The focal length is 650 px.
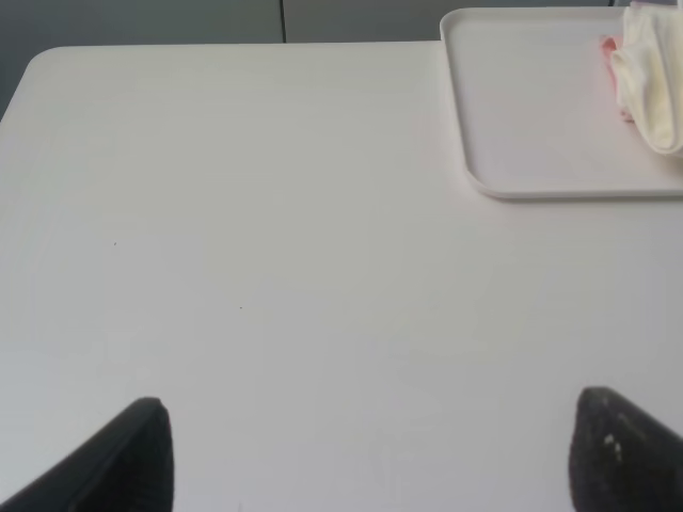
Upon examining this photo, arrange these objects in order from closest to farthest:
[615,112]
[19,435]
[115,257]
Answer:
1. [19,435]
2. [115,257]
3. [615,112]

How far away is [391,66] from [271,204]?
0.217m

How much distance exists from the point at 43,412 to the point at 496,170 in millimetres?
380

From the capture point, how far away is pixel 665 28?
531 mm

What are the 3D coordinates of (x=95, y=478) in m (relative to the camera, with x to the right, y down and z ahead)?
(-0.031, 0.029, 0.083)

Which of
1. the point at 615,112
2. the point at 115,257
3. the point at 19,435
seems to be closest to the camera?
the point at 19,435

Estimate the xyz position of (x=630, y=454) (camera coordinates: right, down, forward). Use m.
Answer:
(0.040, 0.028, 0.091)

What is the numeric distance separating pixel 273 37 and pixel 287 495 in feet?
1.711

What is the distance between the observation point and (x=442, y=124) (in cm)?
57.9

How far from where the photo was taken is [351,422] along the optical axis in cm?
39.2

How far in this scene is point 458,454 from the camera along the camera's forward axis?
38.0cm

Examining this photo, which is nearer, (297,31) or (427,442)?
(427,442)

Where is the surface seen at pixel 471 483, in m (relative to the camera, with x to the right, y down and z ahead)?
(0.074, 0.130, 0.369)

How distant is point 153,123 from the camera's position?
57.3 centimetres

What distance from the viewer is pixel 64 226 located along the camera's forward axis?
49.2 cm

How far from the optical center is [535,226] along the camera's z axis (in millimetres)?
500

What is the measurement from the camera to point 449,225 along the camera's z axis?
0.500 metres

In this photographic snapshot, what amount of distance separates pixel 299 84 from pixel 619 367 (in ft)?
1.223

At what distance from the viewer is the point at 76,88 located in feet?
1.982

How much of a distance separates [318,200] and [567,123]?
242 millimetres

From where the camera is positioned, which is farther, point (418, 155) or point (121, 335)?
point (418, 155)

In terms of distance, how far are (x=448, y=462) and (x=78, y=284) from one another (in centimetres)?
27.6

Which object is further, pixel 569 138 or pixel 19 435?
pixel 569 138
